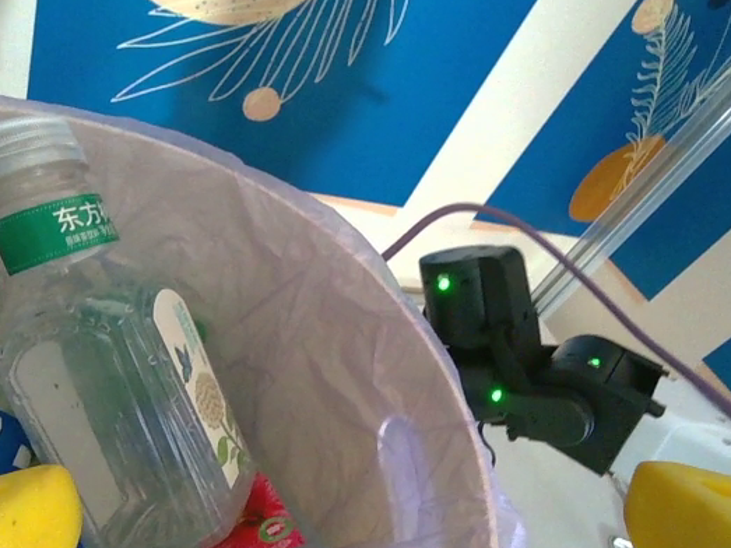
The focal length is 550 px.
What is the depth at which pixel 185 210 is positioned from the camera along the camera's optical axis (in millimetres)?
256

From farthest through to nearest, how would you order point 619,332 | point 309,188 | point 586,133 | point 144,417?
point 619,332 → point 586,133 → point 309,188 → point 144,417

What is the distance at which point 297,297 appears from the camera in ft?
0.86

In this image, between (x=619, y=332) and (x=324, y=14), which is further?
(x=619, y=332)

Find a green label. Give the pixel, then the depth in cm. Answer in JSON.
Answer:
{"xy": [55, 232], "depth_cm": 18.0}

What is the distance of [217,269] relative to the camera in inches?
10.77

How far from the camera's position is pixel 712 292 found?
0.79m

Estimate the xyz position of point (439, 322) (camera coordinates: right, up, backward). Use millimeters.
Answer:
(51, -33, -381)

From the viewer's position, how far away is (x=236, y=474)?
208 millimetres

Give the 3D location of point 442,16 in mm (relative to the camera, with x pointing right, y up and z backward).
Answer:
(71, 240, -520)

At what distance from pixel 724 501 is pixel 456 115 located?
1.907ft

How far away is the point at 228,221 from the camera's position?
25.8cm

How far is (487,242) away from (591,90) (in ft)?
0.81

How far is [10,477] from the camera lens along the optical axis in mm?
83

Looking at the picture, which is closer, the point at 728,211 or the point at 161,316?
the point at 161,316

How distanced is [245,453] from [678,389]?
26.9cm

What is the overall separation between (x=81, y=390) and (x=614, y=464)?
0.30 meters

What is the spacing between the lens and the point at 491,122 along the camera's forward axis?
64.4cm

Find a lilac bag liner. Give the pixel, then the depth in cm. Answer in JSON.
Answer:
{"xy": [355, 375], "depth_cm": 24.6}
